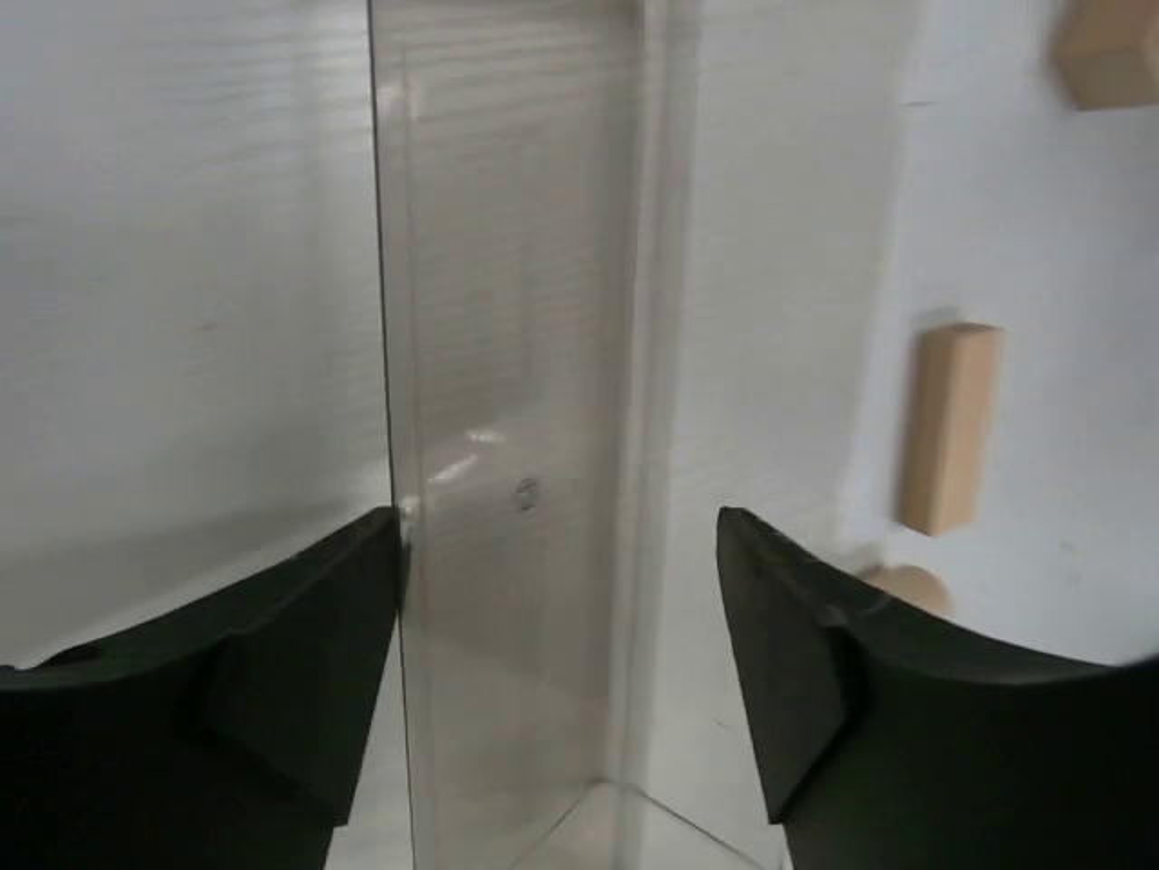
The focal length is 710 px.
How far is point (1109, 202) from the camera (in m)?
0.278
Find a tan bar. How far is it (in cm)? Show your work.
Position in the image: (960, 357)
Edges: (938, 534), (963, 324)
Size in pixels = sqrt((963 - 938)^2 + (534 - 324)^2) = 211 px
Real size ≈ 7.7 cm
Depth = focal length * real size / size in pixels = 710 * 7.7 / 211 = 25.9 cm
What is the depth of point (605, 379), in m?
0.183
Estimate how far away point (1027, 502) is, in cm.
31.8
